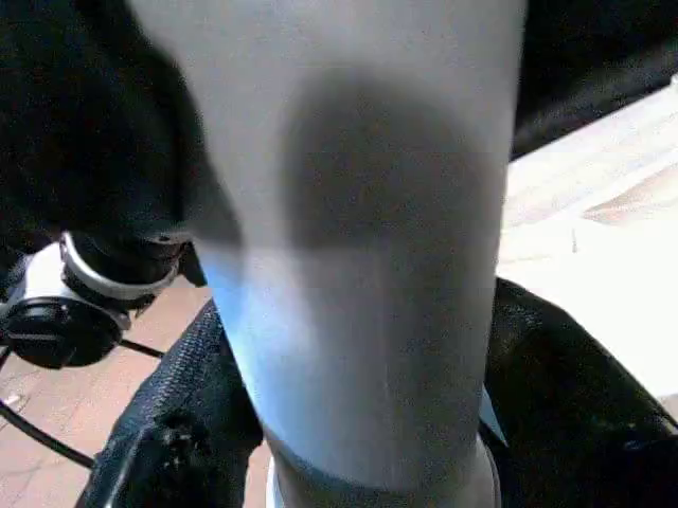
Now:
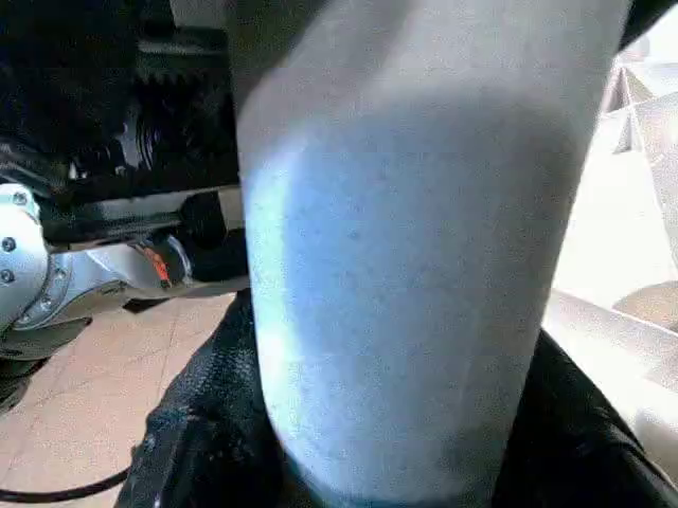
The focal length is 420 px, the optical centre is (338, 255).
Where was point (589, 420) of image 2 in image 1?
on the gripper
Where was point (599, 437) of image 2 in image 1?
on the gripper
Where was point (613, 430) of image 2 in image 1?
on the gripper
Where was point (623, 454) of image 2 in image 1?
on the gripper
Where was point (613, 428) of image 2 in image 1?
on the gripper
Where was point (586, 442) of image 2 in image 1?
on the gripper
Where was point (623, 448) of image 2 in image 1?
on the gripper
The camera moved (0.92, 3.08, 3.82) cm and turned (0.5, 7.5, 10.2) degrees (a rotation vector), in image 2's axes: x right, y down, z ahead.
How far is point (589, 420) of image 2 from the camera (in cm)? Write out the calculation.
Same point in image 1: it moves with the camera, so can't triangulate
Estimated depth ≈ 6.4 cm
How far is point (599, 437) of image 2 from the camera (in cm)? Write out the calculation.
Same point in image 1: it moves with the camera, so can't triangulate
Estimated depth ≈ 6.2 cm
